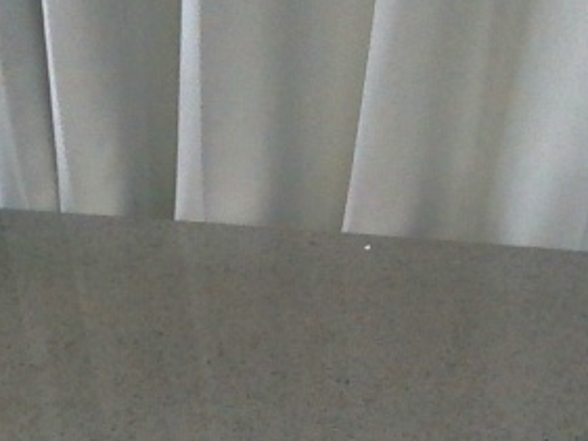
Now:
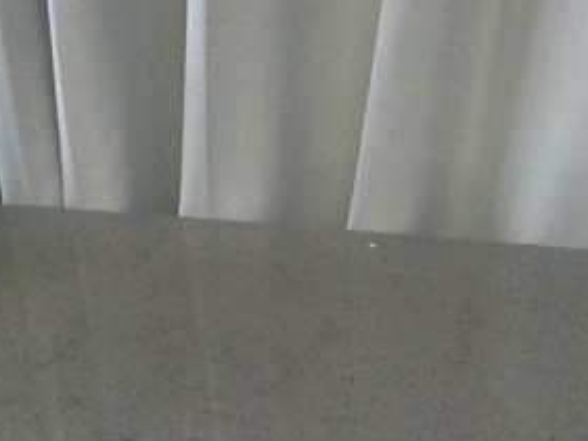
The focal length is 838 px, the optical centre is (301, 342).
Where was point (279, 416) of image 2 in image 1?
[274, 419]
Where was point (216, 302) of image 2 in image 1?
[212, 304]
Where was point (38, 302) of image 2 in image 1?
[34, 305]
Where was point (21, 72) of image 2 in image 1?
[17, 76]
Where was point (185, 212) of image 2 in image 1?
[180, 215]
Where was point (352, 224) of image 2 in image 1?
[347, 227]
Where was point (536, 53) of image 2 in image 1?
[530, 55]
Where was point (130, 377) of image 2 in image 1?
[126, 380]
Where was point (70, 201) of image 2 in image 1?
[66, 205]
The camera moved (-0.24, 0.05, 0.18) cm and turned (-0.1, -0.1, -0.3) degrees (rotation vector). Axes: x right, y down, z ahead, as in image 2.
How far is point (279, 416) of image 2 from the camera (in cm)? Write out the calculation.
Match in image 1: (274, 419)
Lens distortion: small
Corrected for the turn = (274, 419) rotated by (0.1, 0.1, 0.3) degrees = (275, 417)
Parallax in x = 275 - 279 = -4 px, too small to triangulate
Depth by eye ~ 51.8 cm
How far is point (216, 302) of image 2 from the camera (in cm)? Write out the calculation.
Match in image 1: (212, 304)
Lens distortion: small
Corrected for the turn = (212, 304) rotated by (0.1, 0.1, 0.3) degrees = (214, 302)
Parallax in x = 214 - 216 = -2 px, too small to triangulate
Depth by eye ~ 64.2 cm
